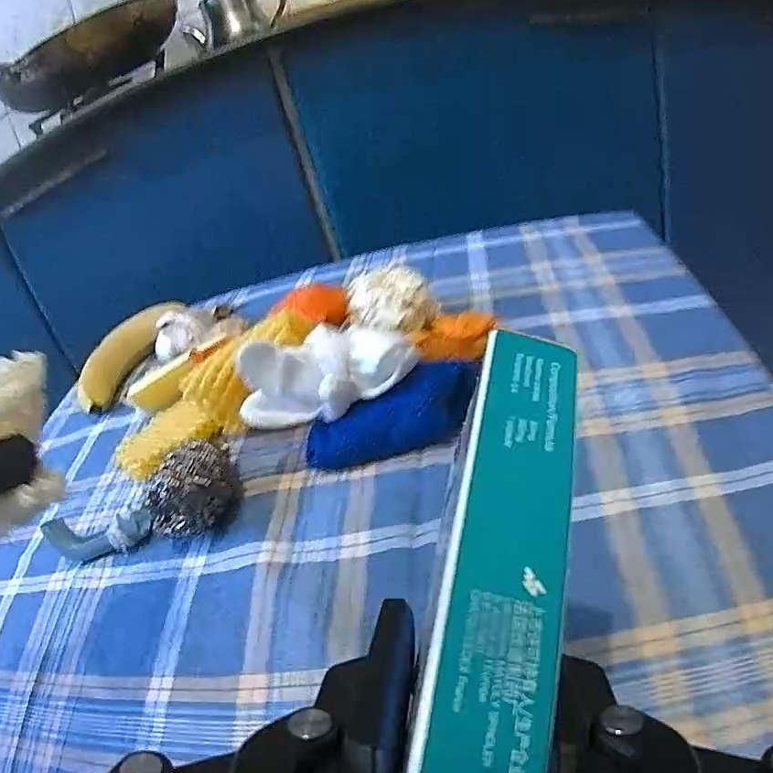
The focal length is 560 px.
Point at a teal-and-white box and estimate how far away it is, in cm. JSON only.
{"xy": [479, 739], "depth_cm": 7.1}
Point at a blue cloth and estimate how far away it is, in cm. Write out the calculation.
Location: (424, 409)
Endpoints: (381, 394), (412, 450)
Size in the image = √((412 - 381)² + (450 - 394)²) = 64 px
True size ≈ 3.0 cm
Distance from the camera = focal length · true size / size in the image = 560 · 3.0 / 64 = 26.2 cm
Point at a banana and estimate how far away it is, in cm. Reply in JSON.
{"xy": [129, 343], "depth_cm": 42.0}
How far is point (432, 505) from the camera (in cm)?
24.5
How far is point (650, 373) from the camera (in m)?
0.28
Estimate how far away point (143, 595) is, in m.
0.24
